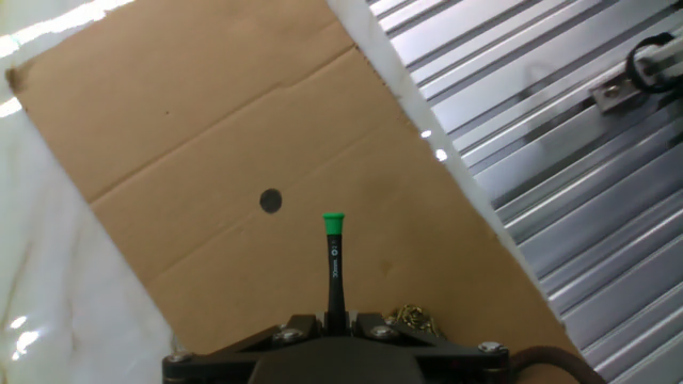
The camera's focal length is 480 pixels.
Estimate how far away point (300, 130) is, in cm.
45.7
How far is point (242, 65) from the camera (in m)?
0.459
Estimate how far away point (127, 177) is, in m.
0.439
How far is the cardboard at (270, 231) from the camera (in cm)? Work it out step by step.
Actual size ≈ 28.8 cm
Edge pixels: (161, 309), (416, 128)
Size in pixels = √((416 - 161)² + (309 - 128)²) = 313 px
Depth = focal length · actual size / size in pixels = 480 · 28.8 / 313 = 44.2 cm
